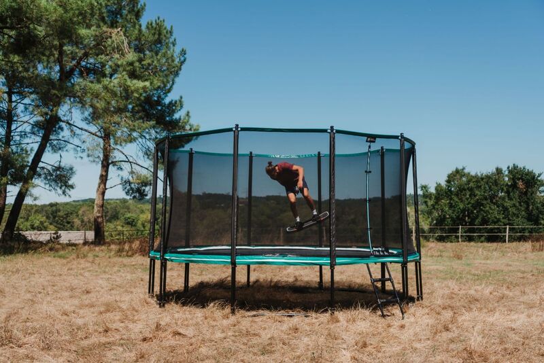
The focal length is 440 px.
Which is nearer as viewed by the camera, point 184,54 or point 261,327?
point 261,327

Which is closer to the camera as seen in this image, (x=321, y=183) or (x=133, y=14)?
(x=321, y=183)

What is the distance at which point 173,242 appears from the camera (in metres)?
5.82

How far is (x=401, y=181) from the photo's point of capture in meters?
5.41

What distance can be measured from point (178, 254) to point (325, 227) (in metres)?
2.43

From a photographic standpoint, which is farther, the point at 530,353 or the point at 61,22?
the point at 61,22

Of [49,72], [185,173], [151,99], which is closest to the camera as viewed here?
[185,173]

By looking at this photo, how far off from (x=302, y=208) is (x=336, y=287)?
58.9 inches

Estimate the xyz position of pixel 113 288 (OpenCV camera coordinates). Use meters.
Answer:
(-2.31, 1.56, 6.42)

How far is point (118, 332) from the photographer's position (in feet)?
13.0

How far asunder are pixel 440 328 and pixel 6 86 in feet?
43.2

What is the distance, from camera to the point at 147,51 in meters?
16.3

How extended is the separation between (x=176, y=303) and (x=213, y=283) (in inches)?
67.3

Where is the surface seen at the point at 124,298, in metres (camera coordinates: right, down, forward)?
(-1.88, 1.48, 5.58)

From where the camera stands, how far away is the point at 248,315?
15.4ft

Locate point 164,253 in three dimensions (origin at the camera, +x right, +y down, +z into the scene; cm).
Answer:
(-128, 85, 523)

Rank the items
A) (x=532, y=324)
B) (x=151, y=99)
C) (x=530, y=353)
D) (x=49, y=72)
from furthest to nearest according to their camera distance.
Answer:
(x=151, y=99)
(x=49, y=72)
(x=532, y=324)
(x=530, y=353)

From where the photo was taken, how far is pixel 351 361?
3.18 metres

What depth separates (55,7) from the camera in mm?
9492

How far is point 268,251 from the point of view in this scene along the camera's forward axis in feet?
19.0

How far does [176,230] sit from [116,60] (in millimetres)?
9526

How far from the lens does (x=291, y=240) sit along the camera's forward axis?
6.68 metres

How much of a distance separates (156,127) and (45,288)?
9691mm
